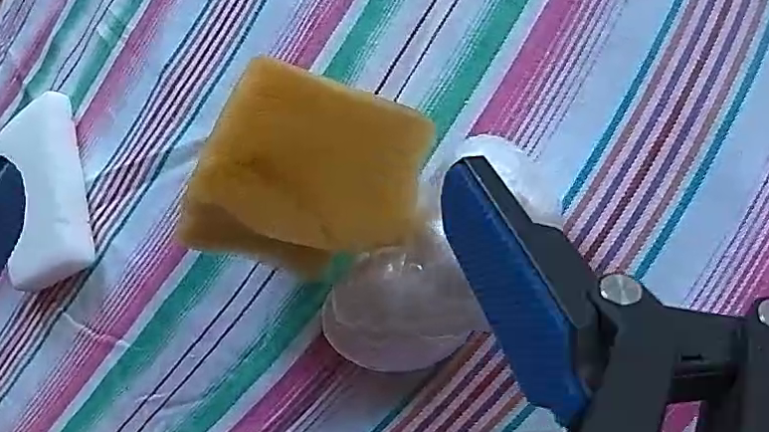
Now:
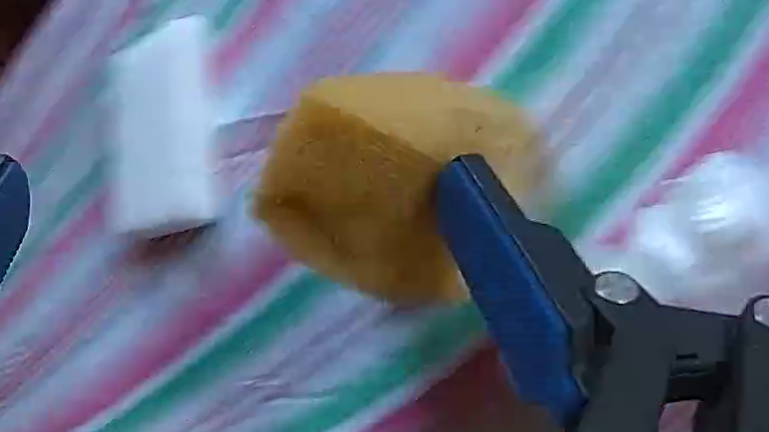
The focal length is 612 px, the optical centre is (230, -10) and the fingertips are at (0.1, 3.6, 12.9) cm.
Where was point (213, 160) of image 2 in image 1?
[83, 212]
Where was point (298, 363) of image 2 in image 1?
[178, 374]
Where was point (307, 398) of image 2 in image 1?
[190, 404]
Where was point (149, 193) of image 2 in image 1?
[41, 246]
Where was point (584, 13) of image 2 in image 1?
[368, 37]
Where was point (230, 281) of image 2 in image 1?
[115, 310]
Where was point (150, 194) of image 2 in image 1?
[42, 247]
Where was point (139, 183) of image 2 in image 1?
[29, 238]
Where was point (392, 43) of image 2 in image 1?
[218, 87]
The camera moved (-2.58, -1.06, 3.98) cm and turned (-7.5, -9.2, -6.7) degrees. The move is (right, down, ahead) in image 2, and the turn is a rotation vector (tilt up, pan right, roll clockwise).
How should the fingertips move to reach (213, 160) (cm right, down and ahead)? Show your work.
Match in image 1: (83, 212)
Lens distortion: too large to triangulate
Estimated depth ≈ 25.5 cm
Right of the camera ≈ -0.8 cm
Down from the camera ≈ 7.3 cm
Offset = (right, down, depth) - fingertips = (-0.8, 7.3, 25.5) - (0.1, 3.6, 12.9) = (-0.9, 3.7, 12.6) cm
Between the fingers? no
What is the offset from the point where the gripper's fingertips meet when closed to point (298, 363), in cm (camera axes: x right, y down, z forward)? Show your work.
Match in image 1: (178, 374)
Lens distortion: large, but it mostly cancels out here
With the camera's turn undone = (178, 374) rotated by (7.5, 9.2, 6.7) degrees = (240, 266)
Disparity in y = 266 - 363 = -97 px
Pixels from centre = 266 - (-10) = 276 px
Depth = (focal length · move down - pixels from centre · move ahead) / disparity = (612 · (-1.06) - 276 · 3.98) / (-97) = (-648.72 - 1098.48) / (-97) = -1747.2 / (-97) = 18.0 cm
Right of the camera ≈ 2.3 cm
Down from the camera ≈ 12.7 cm
Offset = (right, down, depth) - fingertips = (2.3, 12.7, 18.0) - (0.1, 3.6, 12.9) = (2.2, 9.1, 5.1) cm
Between the fingers? no
